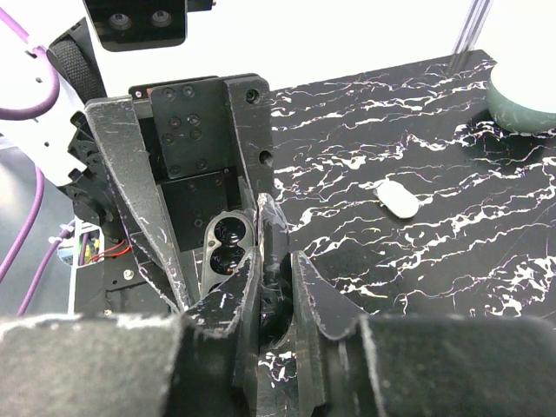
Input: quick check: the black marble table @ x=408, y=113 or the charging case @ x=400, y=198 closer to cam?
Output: the charging case
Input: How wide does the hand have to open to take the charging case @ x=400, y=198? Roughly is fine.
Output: 4 cm
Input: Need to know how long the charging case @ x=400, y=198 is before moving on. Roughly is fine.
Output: 7 cm
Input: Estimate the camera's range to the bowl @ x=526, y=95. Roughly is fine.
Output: 56 cm
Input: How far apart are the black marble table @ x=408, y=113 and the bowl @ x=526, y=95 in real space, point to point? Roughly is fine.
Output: 19 cm
